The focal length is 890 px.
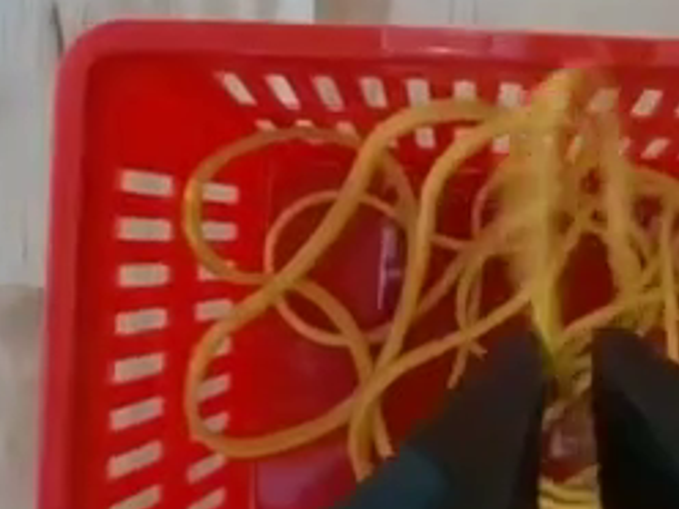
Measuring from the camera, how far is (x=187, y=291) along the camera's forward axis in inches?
6.08

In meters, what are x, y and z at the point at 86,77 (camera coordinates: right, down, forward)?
(-0.033, -0.024, 0.125)

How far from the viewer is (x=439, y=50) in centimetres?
12.0

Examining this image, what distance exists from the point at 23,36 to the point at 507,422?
146mm

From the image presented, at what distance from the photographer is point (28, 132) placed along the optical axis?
0.188m

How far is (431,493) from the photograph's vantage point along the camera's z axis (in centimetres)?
6.5

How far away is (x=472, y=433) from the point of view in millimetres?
75

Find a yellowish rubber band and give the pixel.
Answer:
(559, 277)

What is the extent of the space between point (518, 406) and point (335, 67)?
0.209 ft

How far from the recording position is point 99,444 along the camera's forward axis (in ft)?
0.439

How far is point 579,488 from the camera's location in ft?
0.523

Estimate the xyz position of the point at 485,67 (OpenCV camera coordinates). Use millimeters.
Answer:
(21, -26, 122)

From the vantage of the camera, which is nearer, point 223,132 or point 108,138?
point 108,138

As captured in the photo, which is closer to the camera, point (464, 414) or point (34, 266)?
point (464, 414)

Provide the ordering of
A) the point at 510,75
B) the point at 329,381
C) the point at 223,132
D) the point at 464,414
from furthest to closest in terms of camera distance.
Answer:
the point at 329,381 → the point at 223,132 → the point at 510,75 → the point at 464,414

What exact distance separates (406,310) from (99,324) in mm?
56

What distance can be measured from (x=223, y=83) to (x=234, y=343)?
2.15 inches

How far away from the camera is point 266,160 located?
0.169m
